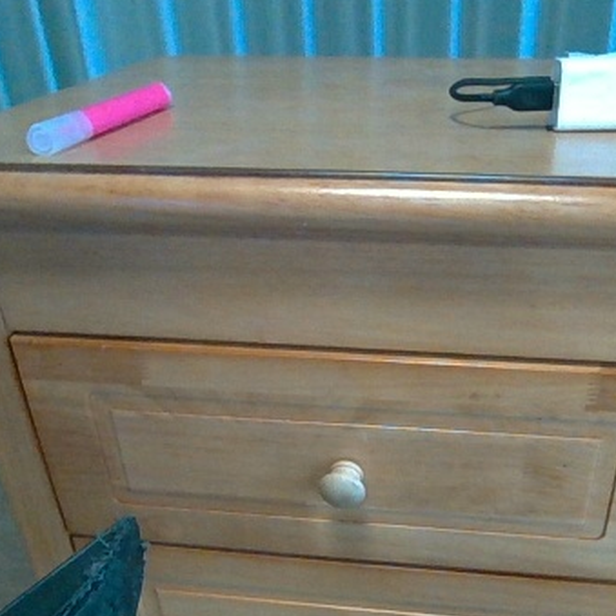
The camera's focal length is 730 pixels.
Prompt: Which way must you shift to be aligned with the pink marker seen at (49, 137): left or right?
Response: Left, that's it.

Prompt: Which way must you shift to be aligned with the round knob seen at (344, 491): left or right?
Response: Left, that's it.

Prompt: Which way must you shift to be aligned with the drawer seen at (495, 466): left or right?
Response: Right, that's it.

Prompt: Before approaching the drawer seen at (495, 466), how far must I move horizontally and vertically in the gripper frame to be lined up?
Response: You'd move 6.0cm right and 17.0cm down.

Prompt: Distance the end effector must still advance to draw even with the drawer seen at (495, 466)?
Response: 24.0cm from the fingertips.

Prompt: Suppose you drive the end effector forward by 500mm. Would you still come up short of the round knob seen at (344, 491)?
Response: No

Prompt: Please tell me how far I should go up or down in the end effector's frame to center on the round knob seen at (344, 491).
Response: Move the gripper 18.4cm down.

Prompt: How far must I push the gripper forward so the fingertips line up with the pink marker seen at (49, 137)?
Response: Around 28.1cm to go.

